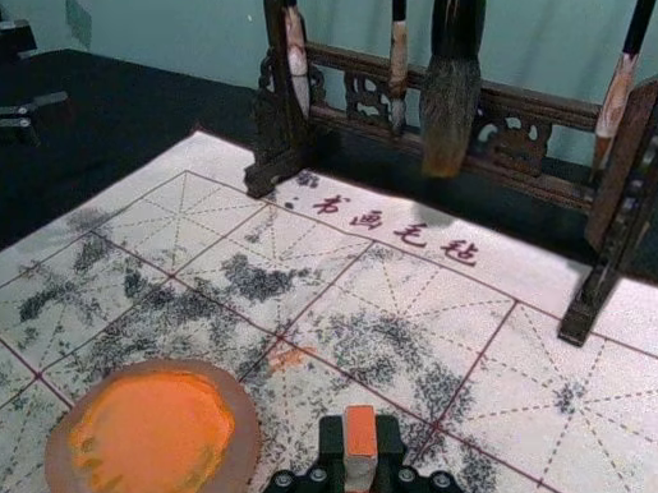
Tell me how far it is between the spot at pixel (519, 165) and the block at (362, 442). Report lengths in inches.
8.1in.

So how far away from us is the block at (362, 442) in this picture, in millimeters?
140mm.

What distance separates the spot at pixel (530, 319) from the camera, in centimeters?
27.9cm.

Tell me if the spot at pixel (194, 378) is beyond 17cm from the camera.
Yep.

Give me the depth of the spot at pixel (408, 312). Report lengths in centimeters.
29.3cm.

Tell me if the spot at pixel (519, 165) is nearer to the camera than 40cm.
Yep.

